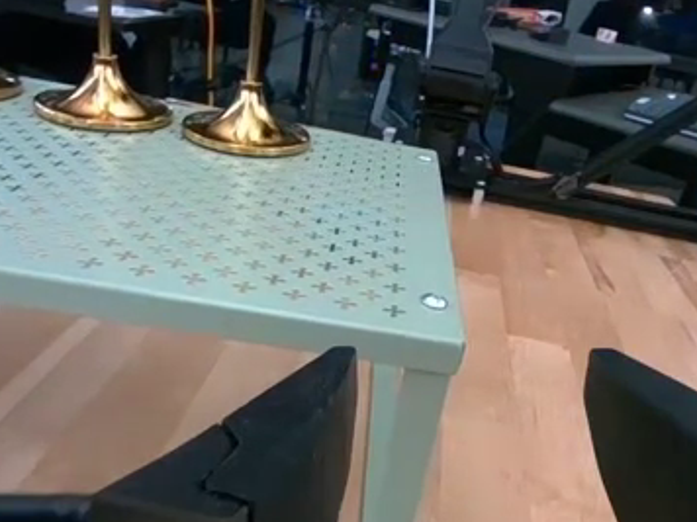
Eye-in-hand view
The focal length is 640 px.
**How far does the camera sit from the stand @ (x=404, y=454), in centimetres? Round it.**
Somewhere near 23 cm.

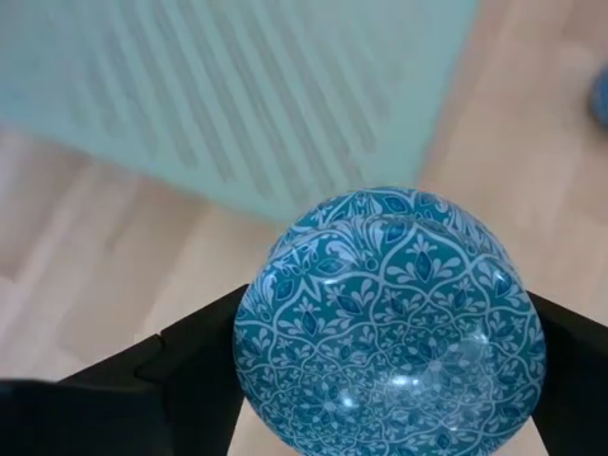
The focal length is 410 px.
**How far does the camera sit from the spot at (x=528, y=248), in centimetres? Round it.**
Somewhere near 28 cm.

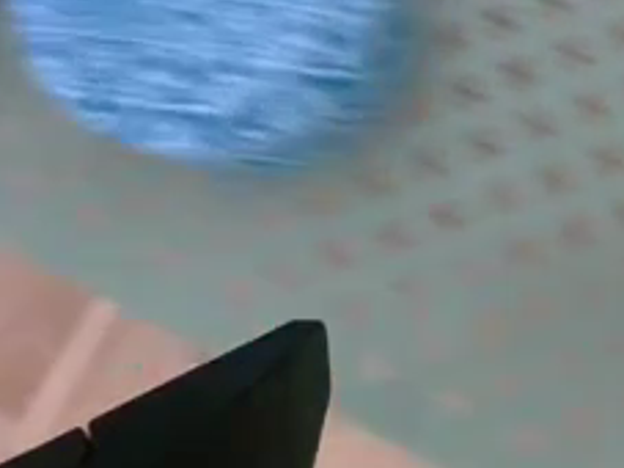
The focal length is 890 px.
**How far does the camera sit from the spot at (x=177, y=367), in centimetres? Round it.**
Somewhere near 33 cm.

